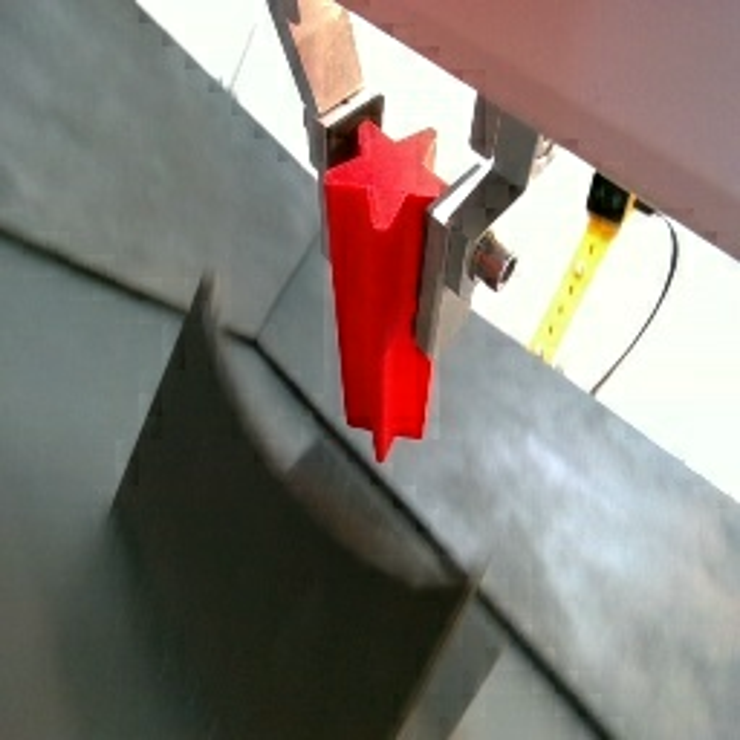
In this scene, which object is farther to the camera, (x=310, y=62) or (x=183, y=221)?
(x=183, y=221)

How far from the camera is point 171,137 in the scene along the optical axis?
1.338 feet

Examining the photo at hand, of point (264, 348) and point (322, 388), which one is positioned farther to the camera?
point (264, 348)

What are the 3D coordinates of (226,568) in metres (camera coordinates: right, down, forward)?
(-0.040, 0.044, 0.136)

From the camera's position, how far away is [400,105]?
717mm

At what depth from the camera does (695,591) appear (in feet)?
1.01

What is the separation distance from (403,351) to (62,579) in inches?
4.46

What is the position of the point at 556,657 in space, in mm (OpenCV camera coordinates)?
(124, 136, 285)

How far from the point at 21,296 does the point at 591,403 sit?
0.43 metres

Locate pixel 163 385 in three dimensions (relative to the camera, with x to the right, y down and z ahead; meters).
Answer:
(-0.072, 0.003, 0.164)

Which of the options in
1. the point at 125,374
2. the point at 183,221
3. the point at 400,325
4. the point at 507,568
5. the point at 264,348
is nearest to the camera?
the point at 400,325

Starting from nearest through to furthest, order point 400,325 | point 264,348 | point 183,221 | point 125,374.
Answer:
point 400,325 → point 125,374 → point 183,221 → point 264,348

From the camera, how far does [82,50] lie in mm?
348

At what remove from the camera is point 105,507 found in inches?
6.56

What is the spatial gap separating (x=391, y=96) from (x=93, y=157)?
0.50 meters

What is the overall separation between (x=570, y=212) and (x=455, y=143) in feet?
0.61

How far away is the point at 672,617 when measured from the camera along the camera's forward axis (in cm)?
29.9

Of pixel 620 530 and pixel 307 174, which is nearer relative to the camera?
pixel 620 530

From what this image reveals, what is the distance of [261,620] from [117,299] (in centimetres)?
28.3

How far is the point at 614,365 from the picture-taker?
51.6 cm

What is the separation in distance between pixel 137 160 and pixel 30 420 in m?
0.25

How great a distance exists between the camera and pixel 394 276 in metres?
0.12

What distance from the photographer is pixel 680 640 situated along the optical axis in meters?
0.29
